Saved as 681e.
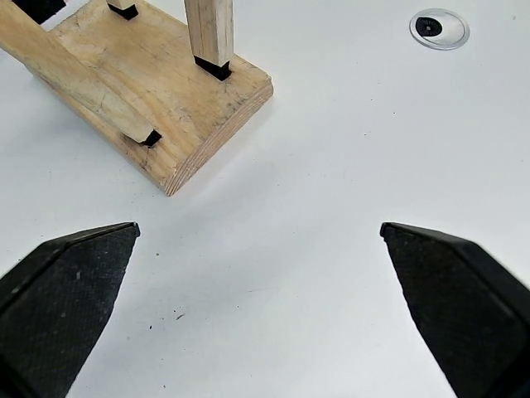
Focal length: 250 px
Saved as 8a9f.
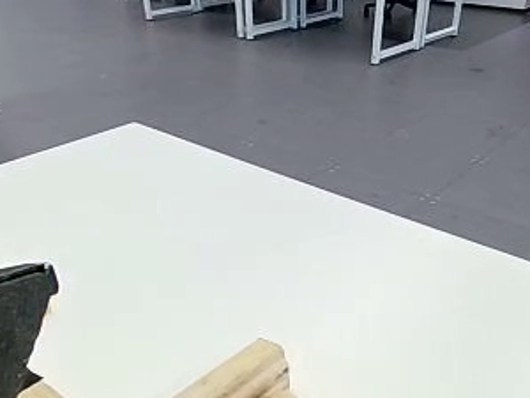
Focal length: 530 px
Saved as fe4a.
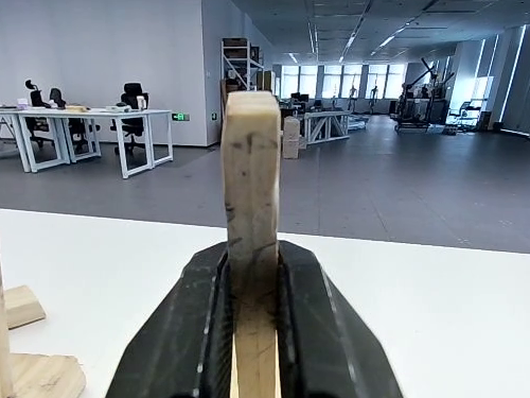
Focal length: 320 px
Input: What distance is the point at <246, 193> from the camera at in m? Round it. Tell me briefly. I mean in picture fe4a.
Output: Approximately 0.08 m.
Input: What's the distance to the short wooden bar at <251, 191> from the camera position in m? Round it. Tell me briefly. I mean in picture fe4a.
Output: Estimated at 0.07 m.
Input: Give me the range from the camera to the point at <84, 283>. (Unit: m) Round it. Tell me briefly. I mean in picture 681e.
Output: Roughly 0.07 m.
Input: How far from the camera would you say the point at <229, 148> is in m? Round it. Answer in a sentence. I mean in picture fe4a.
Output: I'd say 0.08 m.
